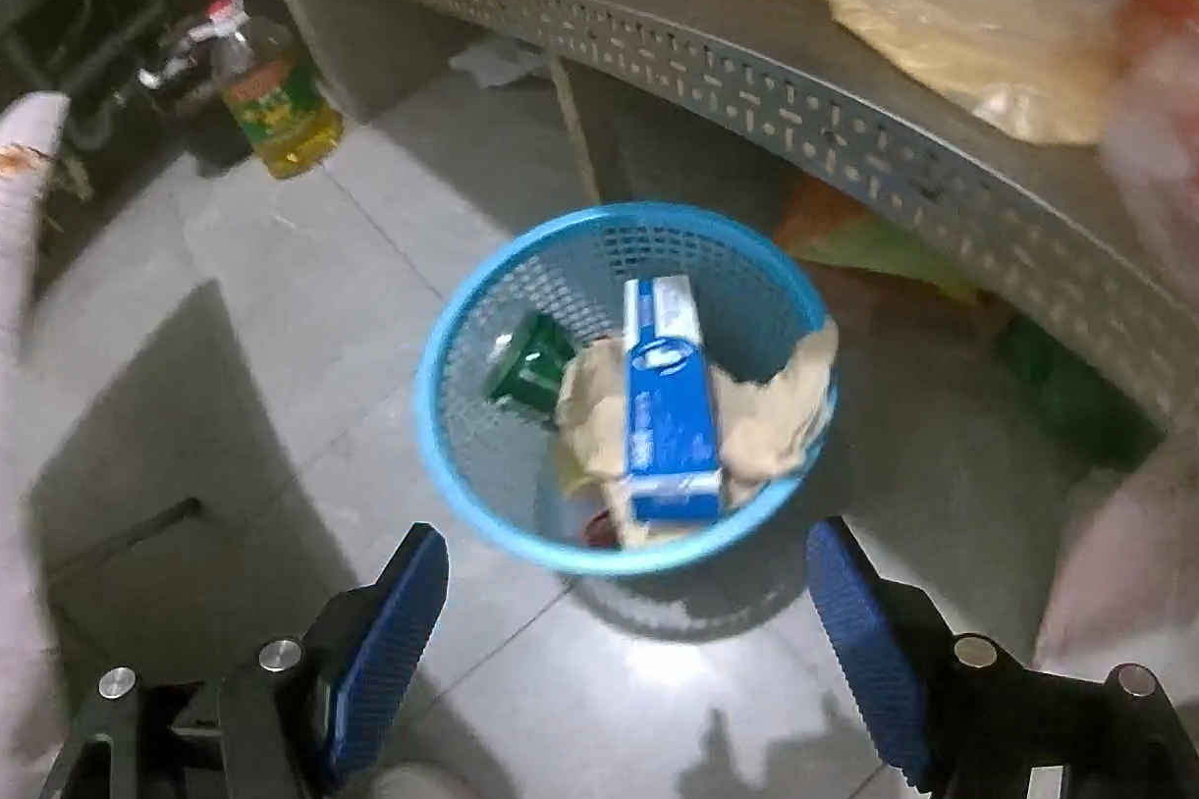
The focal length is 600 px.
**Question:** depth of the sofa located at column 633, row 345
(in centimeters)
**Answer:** sofa not found

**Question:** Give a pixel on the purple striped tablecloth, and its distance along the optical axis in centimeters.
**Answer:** purple striped tablecloth not visible

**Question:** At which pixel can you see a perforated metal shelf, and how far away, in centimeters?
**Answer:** column 770, row 100, 28.6cm

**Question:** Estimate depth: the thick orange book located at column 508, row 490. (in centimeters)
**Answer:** no thick orange book in this image

